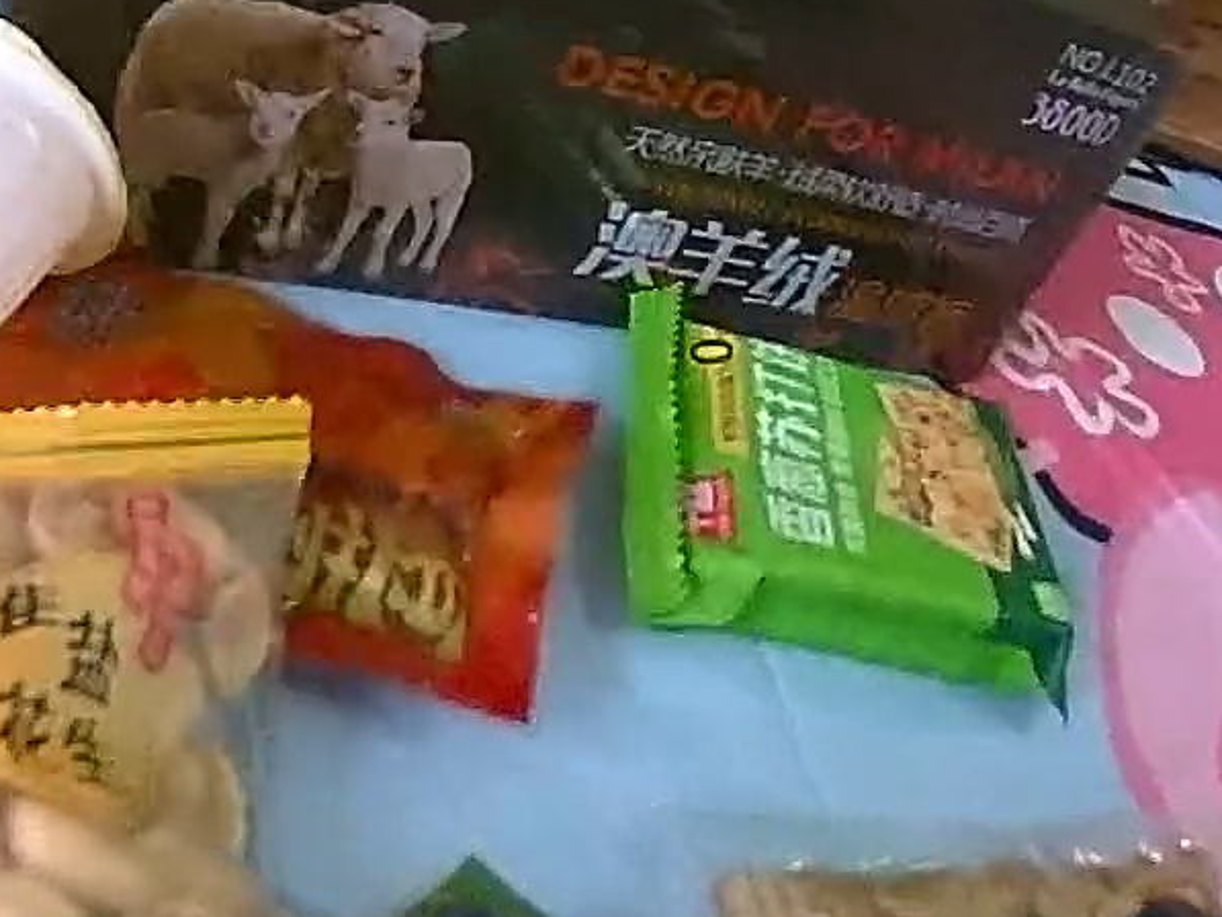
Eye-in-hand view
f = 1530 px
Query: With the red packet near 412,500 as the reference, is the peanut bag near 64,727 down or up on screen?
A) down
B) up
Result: A)
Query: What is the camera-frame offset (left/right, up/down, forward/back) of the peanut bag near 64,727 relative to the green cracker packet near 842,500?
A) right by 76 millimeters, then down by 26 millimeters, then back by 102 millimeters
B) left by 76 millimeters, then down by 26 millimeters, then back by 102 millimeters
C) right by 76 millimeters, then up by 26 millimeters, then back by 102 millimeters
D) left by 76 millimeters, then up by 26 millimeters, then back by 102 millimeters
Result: B)
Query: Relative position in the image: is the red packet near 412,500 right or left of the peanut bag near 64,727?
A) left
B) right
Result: B)
